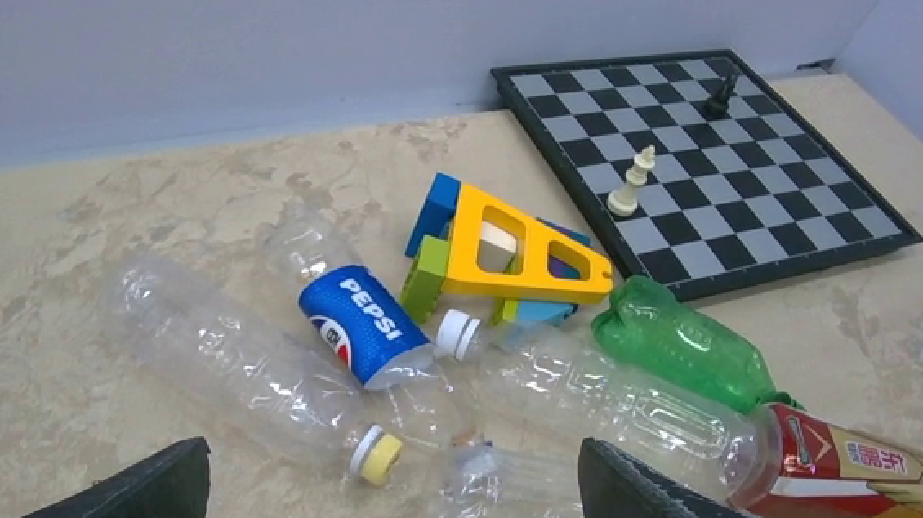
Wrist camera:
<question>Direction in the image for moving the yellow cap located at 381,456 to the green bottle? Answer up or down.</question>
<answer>up</answer>
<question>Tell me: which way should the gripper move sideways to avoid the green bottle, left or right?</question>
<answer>left</answer>
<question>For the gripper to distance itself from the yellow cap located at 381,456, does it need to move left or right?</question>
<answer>right</answer>
